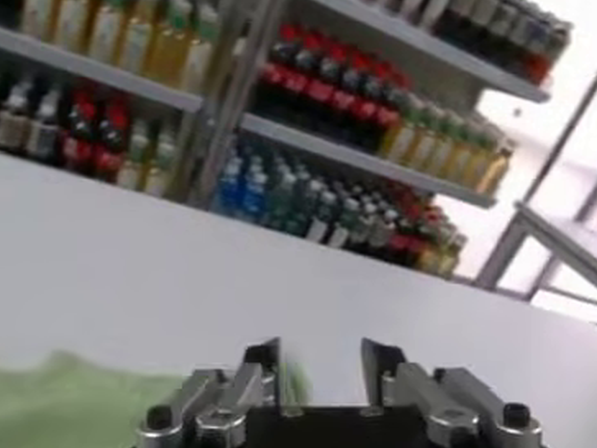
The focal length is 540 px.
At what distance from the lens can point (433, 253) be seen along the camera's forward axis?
1.74 m

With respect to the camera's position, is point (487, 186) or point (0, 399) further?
point (487, 186)

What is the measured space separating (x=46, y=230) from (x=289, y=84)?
1038mm

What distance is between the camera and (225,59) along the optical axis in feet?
4.17

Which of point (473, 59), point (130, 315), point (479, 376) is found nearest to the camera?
point (130, 315)

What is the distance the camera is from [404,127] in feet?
5.03

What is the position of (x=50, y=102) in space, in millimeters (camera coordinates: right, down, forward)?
(-608, -296, 1307)

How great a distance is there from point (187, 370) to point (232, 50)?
102.2 centimetres

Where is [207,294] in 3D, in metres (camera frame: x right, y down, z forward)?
(-0.077, 0.060, 0.458)

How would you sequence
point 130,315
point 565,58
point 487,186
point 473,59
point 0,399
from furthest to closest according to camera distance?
1. point 565,58
2. point 487,186
3. point 473,59
4. point 130,315
5. point 0,399

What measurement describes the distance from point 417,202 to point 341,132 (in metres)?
0.41

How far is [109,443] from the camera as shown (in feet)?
0.95

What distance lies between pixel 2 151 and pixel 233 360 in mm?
1132

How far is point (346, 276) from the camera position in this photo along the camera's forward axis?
23.78 inches

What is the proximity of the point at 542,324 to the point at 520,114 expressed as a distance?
1.18m

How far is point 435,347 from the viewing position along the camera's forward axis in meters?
0.55

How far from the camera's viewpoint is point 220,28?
130.0cm

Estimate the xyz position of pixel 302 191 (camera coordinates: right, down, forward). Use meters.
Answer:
(0.011, -0.091, 1.521)

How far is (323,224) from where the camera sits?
1.57 m

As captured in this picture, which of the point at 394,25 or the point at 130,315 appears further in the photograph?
the point at 394,25

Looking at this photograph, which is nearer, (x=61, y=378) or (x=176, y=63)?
(x=61, y=378)

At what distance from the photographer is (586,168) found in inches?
101.66

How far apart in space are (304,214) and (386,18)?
1.839 ft
